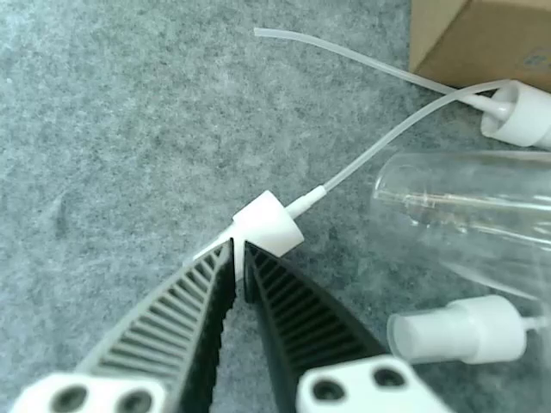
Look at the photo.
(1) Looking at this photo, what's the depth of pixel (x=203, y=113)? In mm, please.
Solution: roughly 162 mm
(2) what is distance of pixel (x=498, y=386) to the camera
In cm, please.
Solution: roughly 14.9 cm
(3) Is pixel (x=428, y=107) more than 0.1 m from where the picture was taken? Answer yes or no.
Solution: yes
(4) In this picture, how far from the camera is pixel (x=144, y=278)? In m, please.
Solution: roughly 0.149 m
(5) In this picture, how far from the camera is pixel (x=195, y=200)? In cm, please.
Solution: roughly 15.6 cm
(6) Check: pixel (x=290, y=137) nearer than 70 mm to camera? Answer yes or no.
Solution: no
